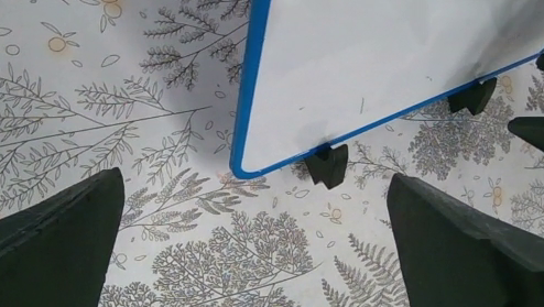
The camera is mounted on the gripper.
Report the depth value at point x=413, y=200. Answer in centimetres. 12.6 centimetres from the camera.
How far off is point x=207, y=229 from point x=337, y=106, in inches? 4.4 inches
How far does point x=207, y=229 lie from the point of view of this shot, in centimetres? About 29.7 centimetres from the camera.
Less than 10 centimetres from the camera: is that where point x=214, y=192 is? Nope
